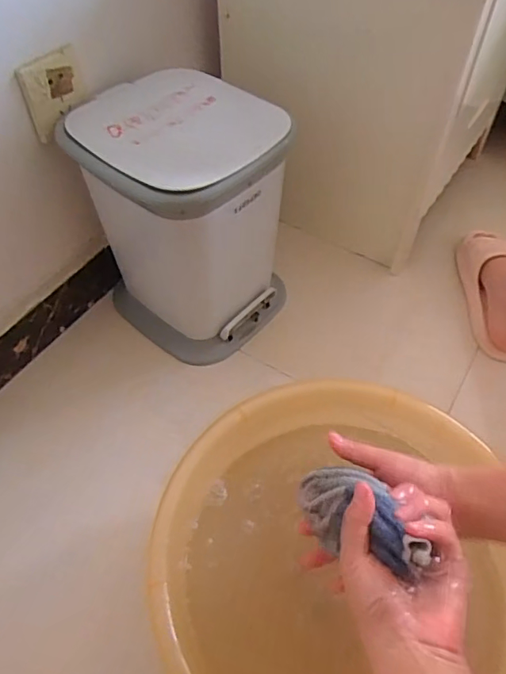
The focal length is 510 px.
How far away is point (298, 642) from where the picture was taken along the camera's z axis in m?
0.518

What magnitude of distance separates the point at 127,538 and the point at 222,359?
277 mm

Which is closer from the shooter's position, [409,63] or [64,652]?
[64,652]

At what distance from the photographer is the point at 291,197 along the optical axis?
92.4 cm

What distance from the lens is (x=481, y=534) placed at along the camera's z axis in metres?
0.430

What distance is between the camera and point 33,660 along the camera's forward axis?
1.828ft

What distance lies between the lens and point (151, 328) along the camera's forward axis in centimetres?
77.2

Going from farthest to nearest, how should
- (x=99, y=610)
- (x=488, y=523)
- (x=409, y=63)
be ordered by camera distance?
(x=409, y=63)
(x=99, y=610)
(x=488, y=523)

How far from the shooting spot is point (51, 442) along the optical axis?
2.296ft

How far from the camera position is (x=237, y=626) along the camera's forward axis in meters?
0.512

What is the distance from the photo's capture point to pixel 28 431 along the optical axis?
27.42 inches

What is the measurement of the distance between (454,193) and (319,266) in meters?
0.380

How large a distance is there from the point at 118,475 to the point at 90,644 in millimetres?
201

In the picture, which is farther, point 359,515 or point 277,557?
point 277,557

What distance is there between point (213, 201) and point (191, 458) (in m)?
0.277

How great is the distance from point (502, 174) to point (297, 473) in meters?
0.838

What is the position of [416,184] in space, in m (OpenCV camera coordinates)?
(0.265, -0.247, 0.818)

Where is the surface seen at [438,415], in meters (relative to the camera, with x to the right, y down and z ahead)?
(0.214, 0.090, 0.586)

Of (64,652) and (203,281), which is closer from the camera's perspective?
(64,652)

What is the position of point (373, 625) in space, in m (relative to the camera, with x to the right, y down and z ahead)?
(0.082, 0.196, 0.344)

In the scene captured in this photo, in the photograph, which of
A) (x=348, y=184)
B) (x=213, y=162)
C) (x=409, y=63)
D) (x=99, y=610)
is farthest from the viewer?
(x=348, y=184)

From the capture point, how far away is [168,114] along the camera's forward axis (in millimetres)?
592

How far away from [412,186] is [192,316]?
1.372 ft
